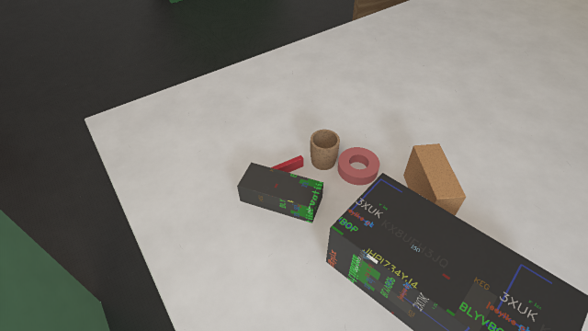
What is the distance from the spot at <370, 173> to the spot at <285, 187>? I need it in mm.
Roughly 142 mm.

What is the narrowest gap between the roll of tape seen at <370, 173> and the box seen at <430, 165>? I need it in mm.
Roughly 41 mm.

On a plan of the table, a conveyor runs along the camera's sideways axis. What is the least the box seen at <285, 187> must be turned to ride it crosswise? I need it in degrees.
Roughly 69 deg.

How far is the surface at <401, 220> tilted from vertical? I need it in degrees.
Roughly 90 deg.

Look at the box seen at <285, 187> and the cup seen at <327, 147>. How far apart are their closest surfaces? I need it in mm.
Roughly 51 mm.

